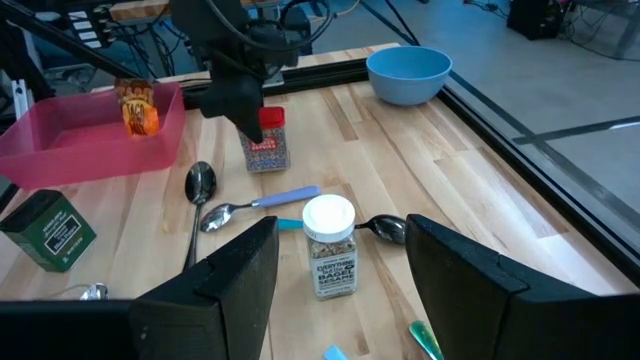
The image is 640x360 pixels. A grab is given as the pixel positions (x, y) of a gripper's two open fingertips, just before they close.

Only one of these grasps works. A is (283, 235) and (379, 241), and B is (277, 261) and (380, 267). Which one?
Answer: A

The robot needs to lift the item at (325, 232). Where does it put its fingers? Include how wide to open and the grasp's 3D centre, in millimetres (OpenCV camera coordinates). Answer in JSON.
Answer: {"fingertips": [[294, 241], [364, 230]], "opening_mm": 65, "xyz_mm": [10, 53, 297]}

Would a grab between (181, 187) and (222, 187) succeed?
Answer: Yes

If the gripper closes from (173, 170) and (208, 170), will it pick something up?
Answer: No

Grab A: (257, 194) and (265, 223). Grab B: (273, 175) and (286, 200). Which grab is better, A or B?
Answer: A

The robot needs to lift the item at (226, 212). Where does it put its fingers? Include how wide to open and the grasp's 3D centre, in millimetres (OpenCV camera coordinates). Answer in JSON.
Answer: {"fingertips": [[249, 225], [270, 191]], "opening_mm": 64, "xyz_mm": [-77, 40, 432]}

